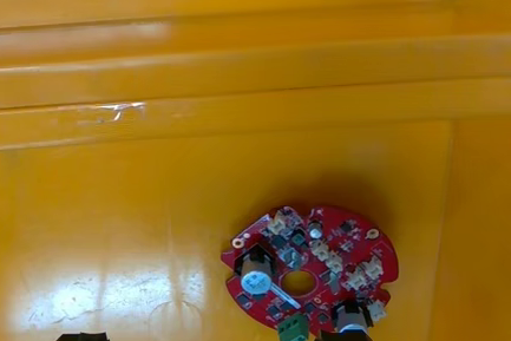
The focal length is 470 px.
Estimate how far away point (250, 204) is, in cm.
24.3
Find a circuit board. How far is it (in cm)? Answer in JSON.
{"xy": [334, 255], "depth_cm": 24.0}
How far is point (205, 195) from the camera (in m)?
0.241
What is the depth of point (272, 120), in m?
0.161
